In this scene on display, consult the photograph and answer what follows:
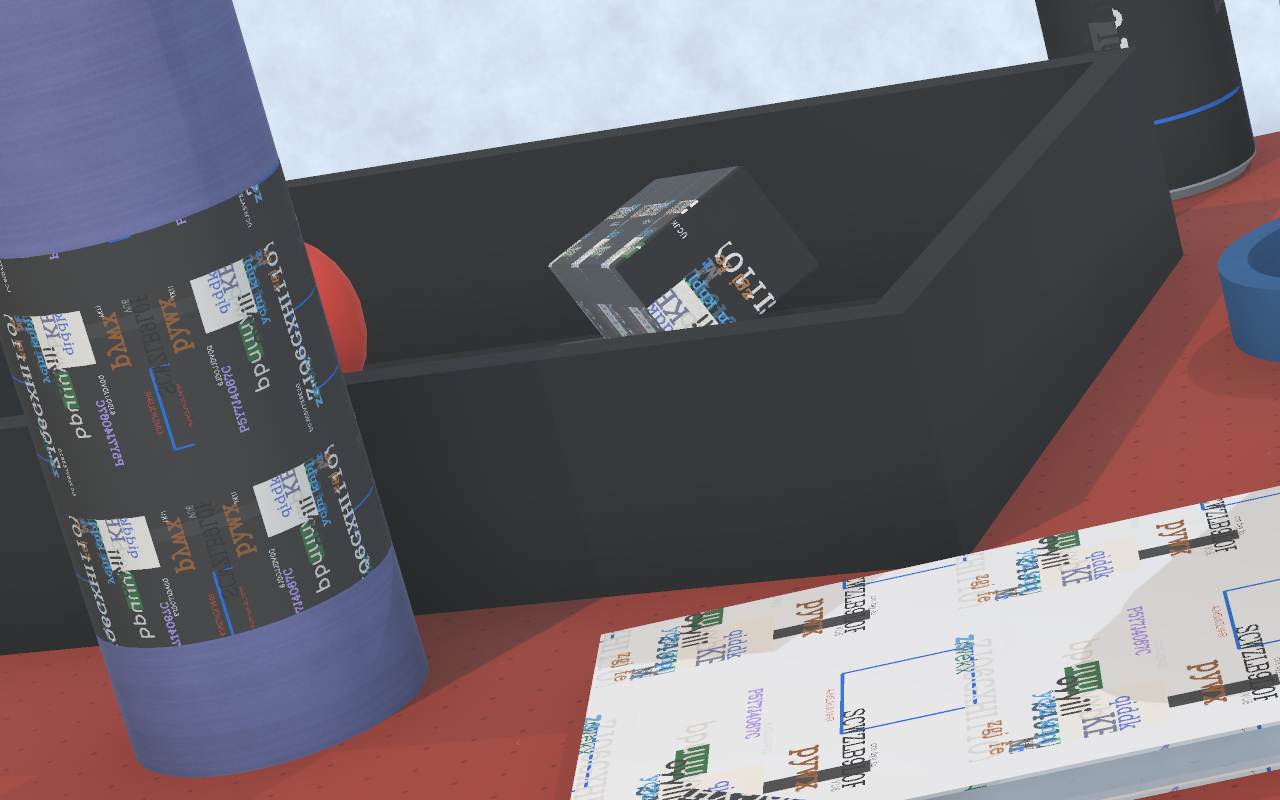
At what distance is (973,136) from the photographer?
1241 millimetres

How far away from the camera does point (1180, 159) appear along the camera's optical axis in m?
1.30

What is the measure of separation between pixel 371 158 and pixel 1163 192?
9.434 ft

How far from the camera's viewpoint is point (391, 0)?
400.0cm

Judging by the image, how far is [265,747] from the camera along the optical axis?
1.00 meters

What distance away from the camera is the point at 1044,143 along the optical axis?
113.0 centimetres

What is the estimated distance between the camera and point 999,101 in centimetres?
123.2

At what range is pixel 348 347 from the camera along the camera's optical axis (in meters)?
1.27

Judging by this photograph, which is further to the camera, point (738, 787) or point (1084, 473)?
point (1084, 473)

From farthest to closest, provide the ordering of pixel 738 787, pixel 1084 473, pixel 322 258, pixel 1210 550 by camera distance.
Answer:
pixel 322 258
pixel 1084 473
pixel 1210 550
pixel 738 787

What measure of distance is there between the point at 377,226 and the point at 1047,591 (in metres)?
0.46

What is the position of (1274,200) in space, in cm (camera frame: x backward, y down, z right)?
(-127.5, -7.0, 22.3)

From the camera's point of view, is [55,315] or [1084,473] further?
[1084,473]

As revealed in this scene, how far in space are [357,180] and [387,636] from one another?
1.152ft

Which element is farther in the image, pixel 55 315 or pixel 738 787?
pixel 55 315

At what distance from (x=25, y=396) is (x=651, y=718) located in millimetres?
200

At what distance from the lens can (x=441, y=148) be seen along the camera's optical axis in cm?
404.9

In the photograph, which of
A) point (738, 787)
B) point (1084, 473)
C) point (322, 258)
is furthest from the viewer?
point (322, 258)

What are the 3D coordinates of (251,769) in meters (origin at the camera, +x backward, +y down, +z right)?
(-1.007, 0.102, -0.108)

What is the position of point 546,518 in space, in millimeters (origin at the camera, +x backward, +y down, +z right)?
(-1064, 35, -27)

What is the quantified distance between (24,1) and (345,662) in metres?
0.20

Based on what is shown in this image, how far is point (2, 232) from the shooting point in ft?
3.18

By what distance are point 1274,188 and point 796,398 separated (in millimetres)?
334
